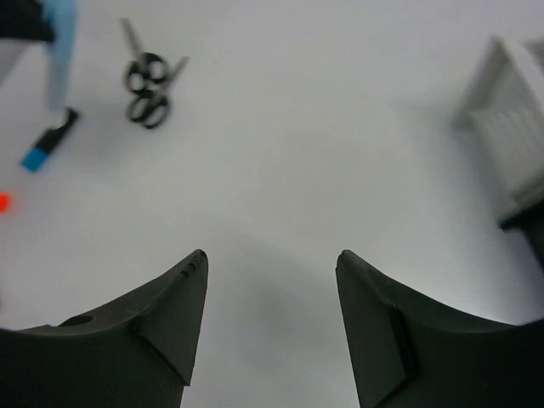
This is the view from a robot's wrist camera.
The blue highlighter at (x=47, y=146) is at a depth of 18.1in.
The scissors at (x=146, y=89) is at a depth of 18.0in.
The spot at pixel (x=435, y=156) is at a depth of 13.4in.
The spot at pixel (x=456, y=174) is at a depth of 13.0in.
The spot at pixel (x=364, y=184) is at a depth of 13.7in.
The spot at pixel (x=301, y=133) is at a depth of 15.1in.
